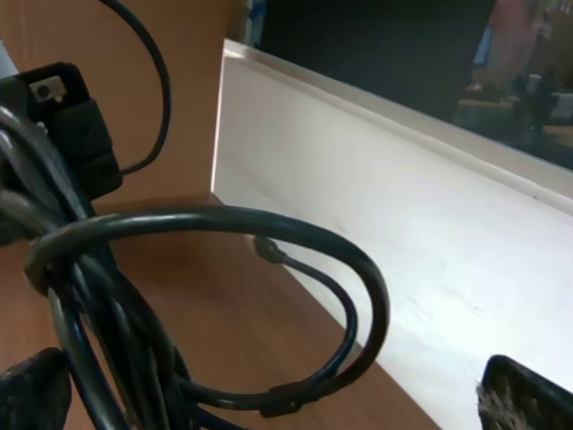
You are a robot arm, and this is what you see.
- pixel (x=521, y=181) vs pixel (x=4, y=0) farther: Pixel (x=4, y=0)
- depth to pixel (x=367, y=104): 709 millimeters
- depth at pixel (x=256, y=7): 1104 millimeters
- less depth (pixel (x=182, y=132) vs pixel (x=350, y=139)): Pixel (x=350, y=139)
